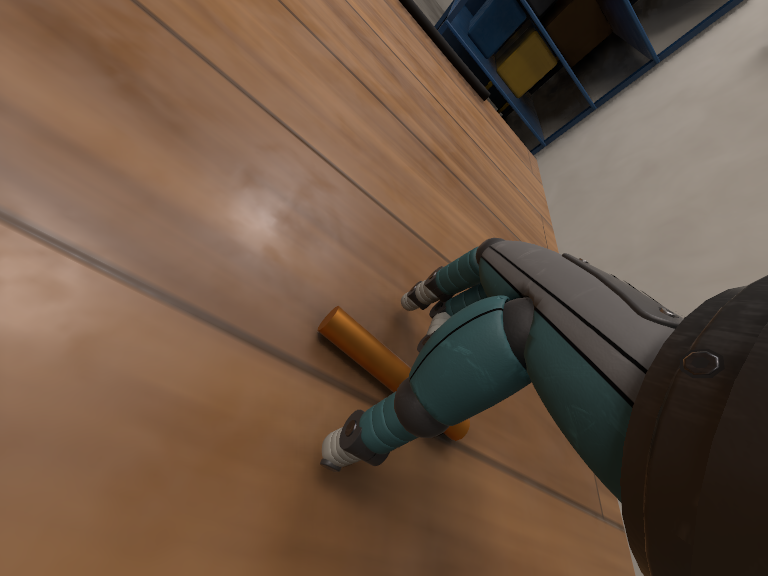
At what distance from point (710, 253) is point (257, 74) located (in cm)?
223.6

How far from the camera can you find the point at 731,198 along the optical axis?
1.62 meters

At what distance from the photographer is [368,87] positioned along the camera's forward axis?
301mm

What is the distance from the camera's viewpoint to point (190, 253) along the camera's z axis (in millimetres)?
129

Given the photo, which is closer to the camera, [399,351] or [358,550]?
[358,550]

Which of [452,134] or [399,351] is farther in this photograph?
[452,134]

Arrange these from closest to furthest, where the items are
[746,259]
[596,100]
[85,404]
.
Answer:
1. [85,404]
2. [746,259]
3. [596,100]

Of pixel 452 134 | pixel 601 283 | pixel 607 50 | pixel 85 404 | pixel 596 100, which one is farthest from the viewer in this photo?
pixel 607 50

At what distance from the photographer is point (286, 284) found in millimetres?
152

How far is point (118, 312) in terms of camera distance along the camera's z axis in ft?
0.35

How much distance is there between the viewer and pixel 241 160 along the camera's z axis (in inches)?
6.54

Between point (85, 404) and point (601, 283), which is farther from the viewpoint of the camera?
point (85, 404)

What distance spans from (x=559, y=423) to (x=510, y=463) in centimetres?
17.6

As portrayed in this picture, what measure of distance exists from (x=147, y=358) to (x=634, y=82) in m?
4.05

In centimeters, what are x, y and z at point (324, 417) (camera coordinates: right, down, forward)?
(-2.7, 5.8, 13.6)

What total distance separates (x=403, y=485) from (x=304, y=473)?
0.05 m

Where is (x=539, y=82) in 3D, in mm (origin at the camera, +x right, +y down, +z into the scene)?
(2180, -2881, 4225)

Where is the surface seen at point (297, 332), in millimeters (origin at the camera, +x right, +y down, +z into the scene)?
(-42, 21, 145)

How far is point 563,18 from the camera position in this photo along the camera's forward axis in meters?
3.25

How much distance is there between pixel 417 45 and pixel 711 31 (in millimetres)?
3572

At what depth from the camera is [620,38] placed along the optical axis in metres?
3.35

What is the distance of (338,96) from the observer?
0.847 feet

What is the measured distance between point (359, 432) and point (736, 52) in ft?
11.77
